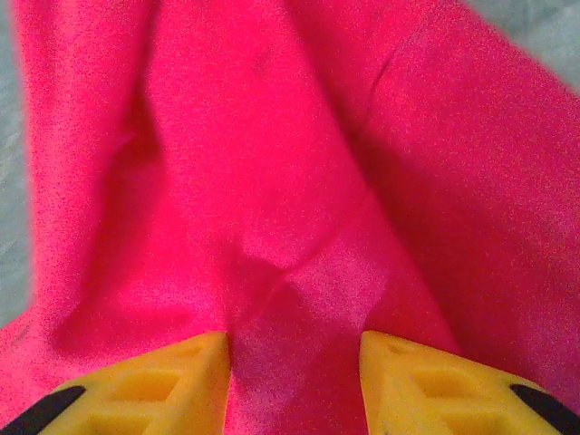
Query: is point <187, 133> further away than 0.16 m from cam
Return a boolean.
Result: false
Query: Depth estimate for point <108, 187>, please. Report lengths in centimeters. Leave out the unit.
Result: 11.3
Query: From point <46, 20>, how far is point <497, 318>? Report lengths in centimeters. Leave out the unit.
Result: 16.3
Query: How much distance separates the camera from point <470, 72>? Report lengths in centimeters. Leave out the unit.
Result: 8.1
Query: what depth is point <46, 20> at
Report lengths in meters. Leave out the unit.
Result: 0.117
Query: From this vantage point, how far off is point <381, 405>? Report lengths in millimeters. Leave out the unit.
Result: 73
